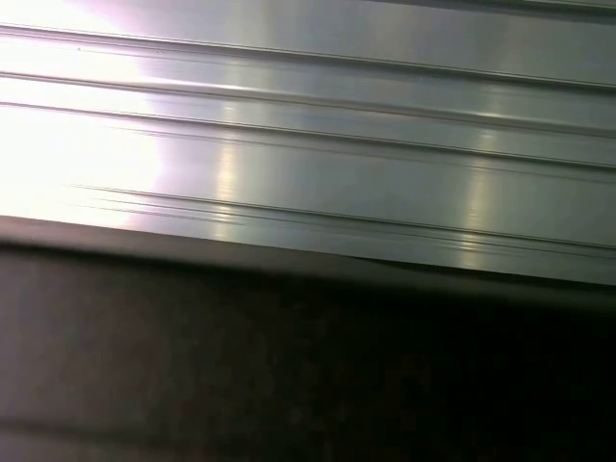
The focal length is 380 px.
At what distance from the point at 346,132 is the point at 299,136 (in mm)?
22

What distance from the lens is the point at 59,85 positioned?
18.7 centimetres

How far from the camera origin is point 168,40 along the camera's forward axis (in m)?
0.183

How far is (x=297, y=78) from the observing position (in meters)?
0.179

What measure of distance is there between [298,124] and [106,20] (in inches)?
4.25

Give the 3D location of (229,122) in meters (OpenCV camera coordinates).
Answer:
(-0.037, -0.055, 0.183)

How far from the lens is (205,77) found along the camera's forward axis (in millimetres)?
182

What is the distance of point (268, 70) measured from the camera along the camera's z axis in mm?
180

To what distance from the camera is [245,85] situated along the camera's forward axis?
18.1cm

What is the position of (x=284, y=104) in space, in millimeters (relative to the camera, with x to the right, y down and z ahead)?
(-10, -63, 180)

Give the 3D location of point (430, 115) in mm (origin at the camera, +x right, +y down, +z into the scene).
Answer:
(57, -56, 175)

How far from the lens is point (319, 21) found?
178mm

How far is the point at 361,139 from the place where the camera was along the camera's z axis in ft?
0.583

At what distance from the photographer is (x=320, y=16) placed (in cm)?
17.7
